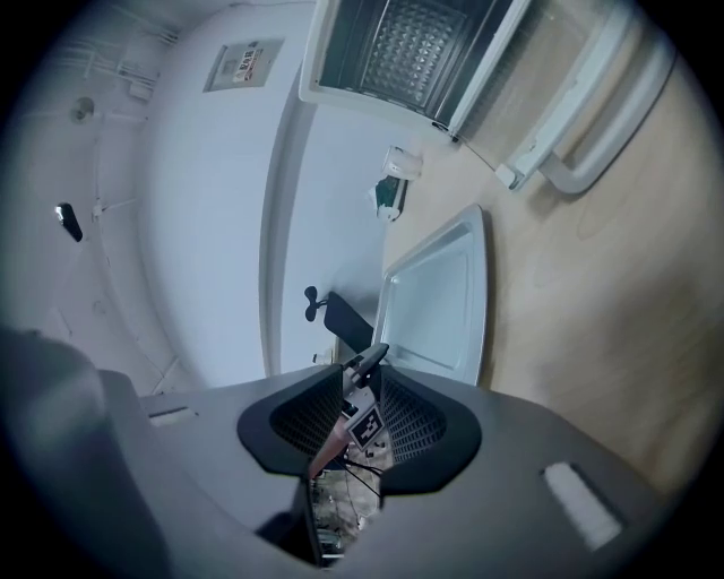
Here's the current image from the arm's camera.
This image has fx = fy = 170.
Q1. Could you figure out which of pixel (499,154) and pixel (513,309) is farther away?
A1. pixel (499,154)

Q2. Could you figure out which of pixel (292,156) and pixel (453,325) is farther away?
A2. pixel (292,156)

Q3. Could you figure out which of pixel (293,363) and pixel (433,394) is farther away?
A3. pixel (293,363)

